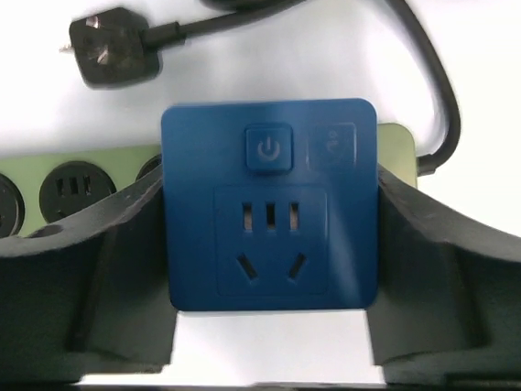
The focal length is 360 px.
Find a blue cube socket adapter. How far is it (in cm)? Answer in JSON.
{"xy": [270, 182], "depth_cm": 9.4}
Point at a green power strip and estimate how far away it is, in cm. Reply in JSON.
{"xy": [122, 164], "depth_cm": 17.1}
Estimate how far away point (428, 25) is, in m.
0.20
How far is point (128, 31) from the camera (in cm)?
16.6
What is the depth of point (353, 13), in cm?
20.3
